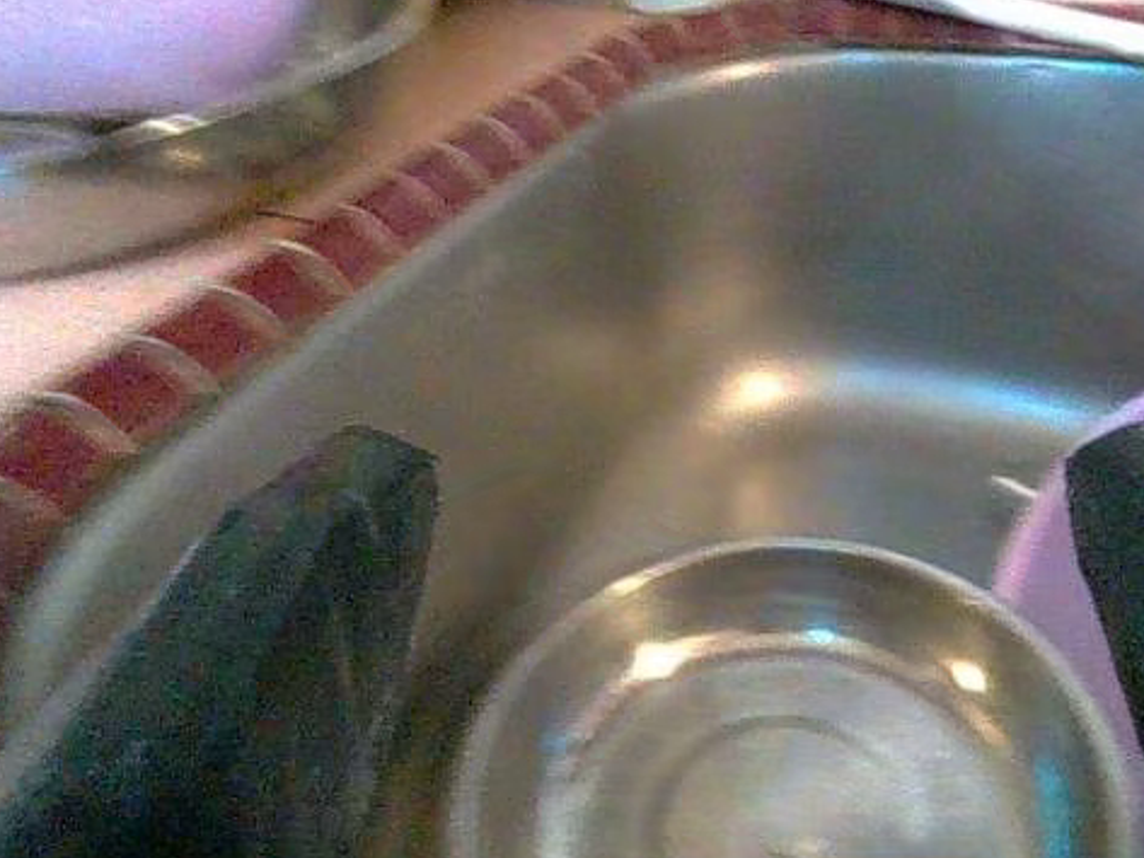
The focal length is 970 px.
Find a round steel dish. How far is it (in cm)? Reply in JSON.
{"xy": [789, 801], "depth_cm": 26.4}
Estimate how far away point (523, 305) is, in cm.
27.5
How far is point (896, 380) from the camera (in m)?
0.357
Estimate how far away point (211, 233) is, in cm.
21.8
